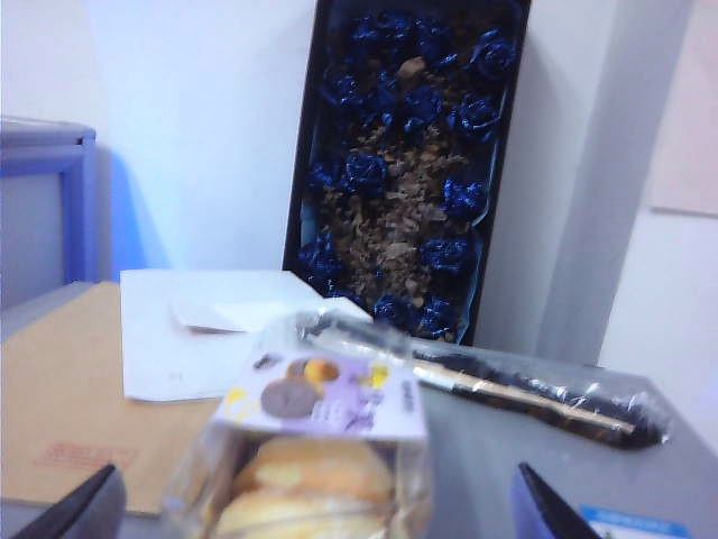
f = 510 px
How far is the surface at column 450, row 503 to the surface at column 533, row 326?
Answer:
49.6 cm
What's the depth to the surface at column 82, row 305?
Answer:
34.9 cm
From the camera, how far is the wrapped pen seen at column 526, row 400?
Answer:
29.2 cm
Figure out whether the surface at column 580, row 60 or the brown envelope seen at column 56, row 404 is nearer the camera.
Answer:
the brown envelope seen at column 56, row 404
